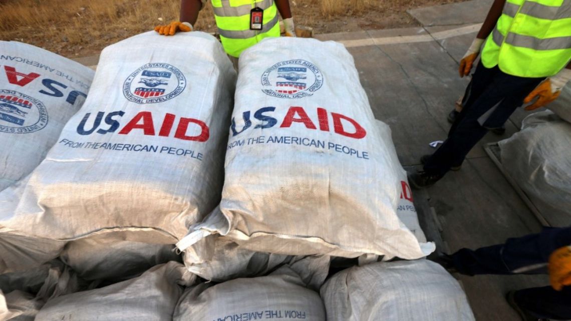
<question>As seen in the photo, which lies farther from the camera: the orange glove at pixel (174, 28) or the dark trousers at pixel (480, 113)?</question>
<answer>The dark trousers.</answer>
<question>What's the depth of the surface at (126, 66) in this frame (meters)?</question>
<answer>1.50m.</answer>
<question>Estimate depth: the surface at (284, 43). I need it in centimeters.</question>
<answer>160cm.</answer>
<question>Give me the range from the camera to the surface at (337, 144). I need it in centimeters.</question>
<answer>123cm.</answer>
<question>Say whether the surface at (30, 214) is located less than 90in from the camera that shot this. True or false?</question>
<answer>True.</answer>
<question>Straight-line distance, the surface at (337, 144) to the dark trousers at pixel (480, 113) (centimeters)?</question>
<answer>111cm.</answer>
